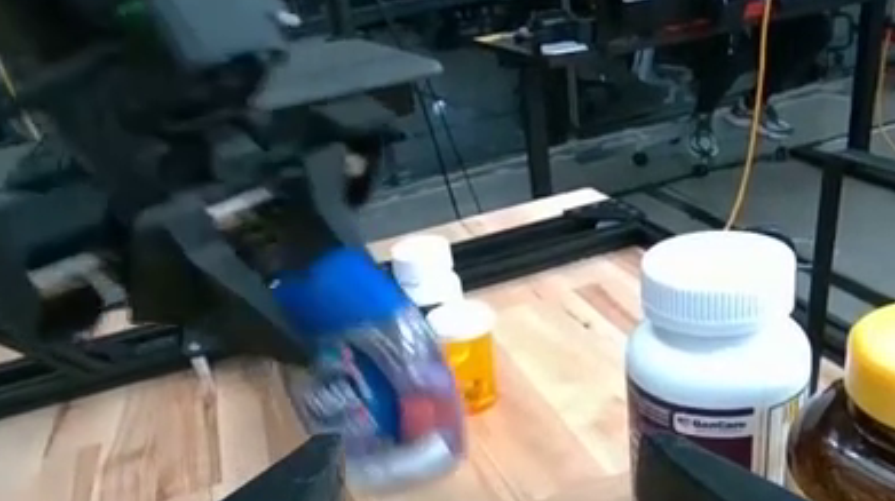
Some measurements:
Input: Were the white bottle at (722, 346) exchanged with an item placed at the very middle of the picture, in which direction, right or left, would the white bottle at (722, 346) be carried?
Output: Left.
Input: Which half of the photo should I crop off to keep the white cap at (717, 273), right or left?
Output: Left.
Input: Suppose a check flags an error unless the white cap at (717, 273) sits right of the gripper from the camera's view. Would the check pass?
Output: Yes.
